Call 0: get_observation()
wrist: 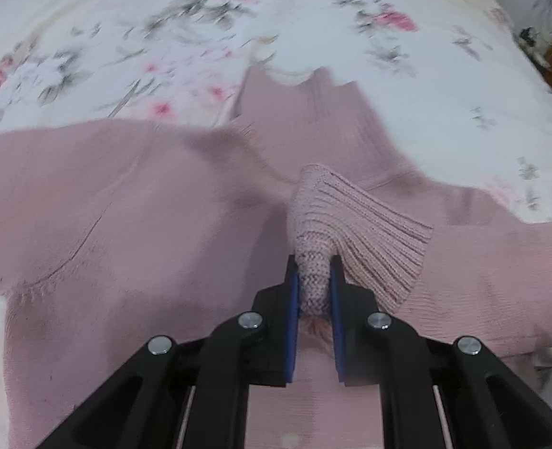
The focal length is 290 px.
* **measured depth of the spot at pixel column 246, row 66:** 29.7 cm
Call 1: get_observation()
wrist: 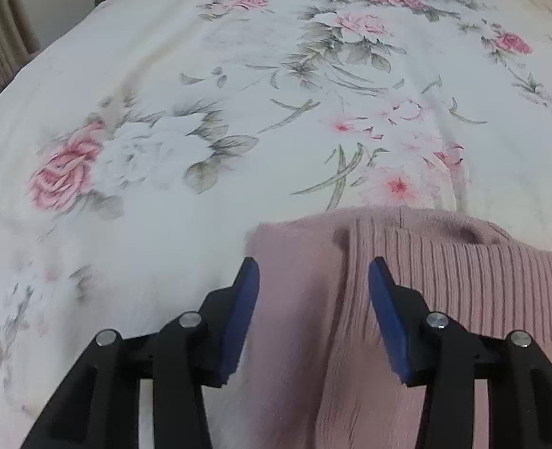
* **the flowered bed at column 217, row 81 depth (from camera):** 29.3 cm
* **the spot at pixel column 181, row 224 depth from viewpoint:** 20.0 cm
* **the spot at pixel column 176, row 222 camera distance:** 20.2 cm
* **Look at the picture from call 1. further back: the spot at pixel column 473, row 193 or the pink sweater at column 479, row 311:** the spot at pixel column 473, row 193
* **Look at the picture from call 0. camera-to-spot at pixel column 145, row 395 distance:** 5.3 cm
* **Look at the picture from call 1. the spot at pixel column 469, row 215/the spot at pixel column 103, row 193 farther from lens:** the spot at pixel column 103, row 193
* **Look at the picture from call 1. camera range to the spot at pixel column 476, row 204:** 19.4 cm
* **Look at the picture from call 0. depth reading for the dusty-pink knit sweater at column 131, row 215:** 19.8 cm
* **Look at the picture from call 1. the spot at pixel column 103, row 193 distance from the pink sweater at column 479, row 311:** 30.0 cm
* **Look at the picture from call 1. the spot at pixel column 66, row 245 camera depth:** 18.7 cm
